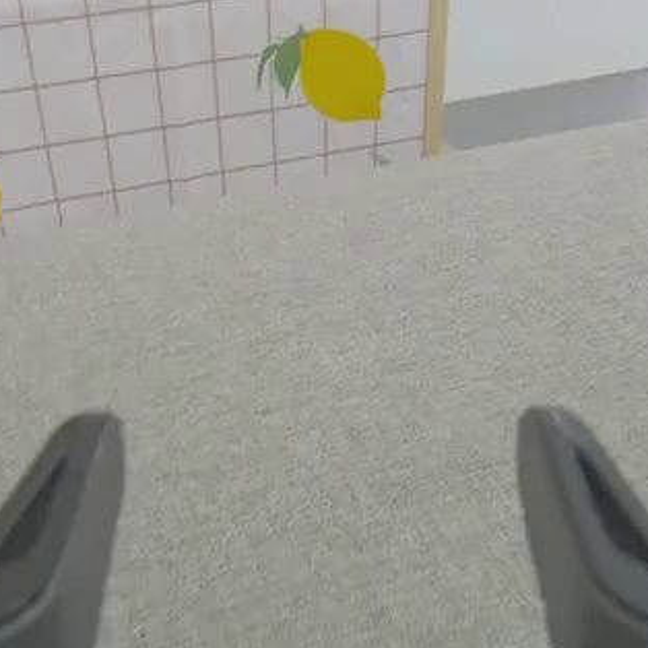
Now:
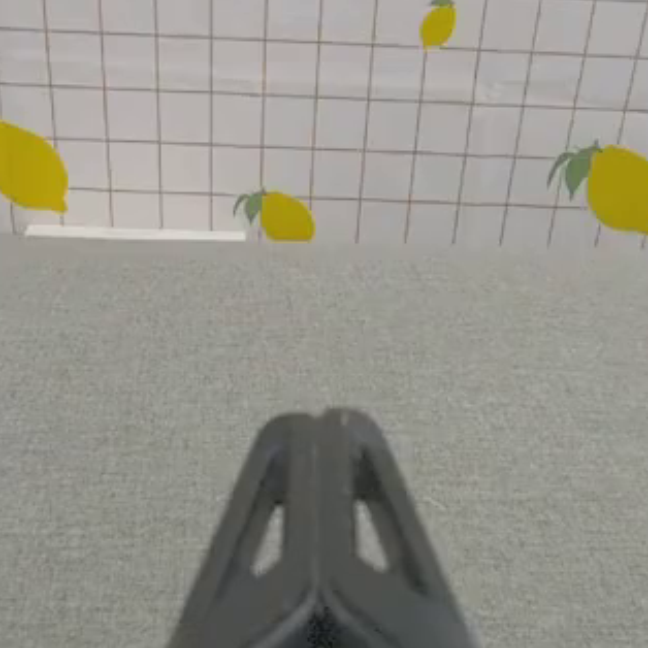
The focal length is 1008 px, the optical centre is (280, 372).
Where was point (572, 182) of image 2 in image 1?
[284, 77]
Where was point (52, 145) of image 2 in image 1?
out of view
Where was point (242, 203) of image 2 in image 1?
out of view
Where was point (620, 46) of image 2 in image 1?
out of view
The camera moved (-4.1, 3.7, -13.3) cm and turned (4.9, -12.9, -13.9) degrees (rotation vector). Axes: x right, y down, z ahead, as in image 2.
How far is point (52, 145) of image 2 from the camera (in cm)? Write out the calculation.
In image 1: out of view, so can't triangulate
Depth: about 95.0 cm
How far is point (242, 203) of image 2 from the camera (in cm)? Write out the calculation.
In image 1: out of view, so can't triangulate
Depth: about 98.4 cm
